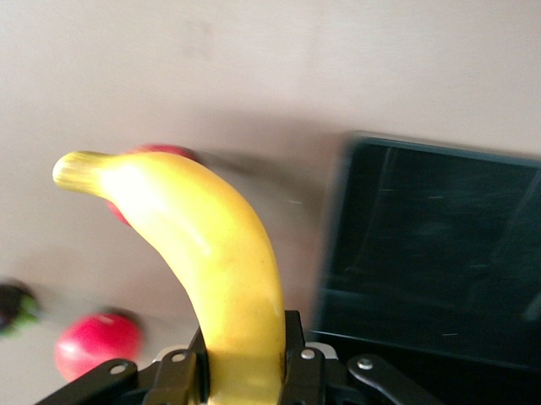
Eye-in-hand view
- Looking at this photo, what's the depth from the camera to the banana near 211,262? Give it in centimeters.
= 11.4
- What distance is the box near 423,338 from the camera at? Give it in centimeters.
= 34.9
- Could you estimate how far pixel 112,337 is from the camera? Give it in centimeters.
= 34.5
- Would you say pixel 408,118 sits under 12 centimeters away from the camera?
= no
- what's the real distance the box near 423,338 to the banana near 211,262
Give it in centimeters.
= 32.2
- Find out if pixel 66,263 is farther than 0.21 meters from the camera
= yes
